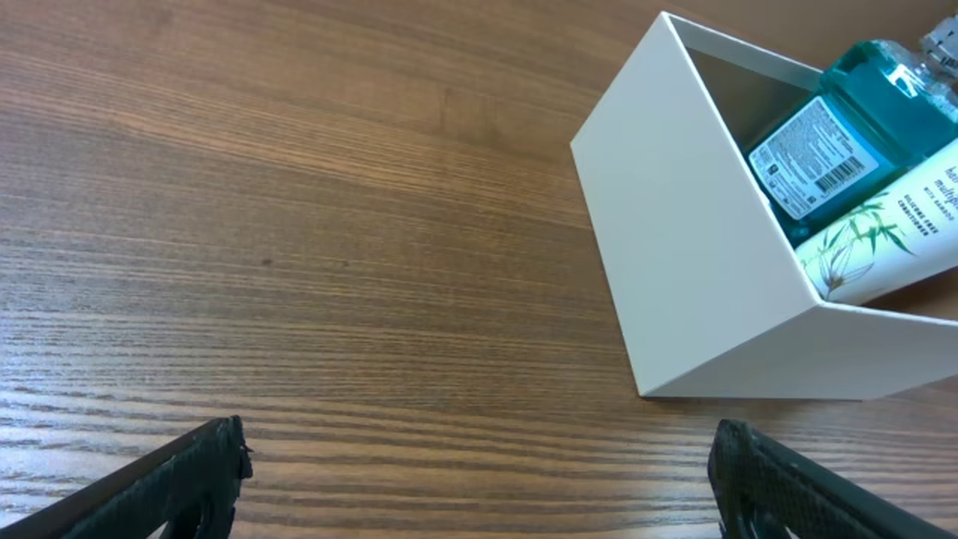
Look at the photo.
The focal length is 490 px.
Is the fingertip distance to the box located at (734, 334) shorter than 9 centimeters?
no

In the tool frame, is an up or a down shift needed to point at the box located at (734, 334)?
down

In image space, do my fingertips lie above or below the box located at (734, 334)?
below

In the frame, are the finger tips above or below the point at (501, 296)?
below

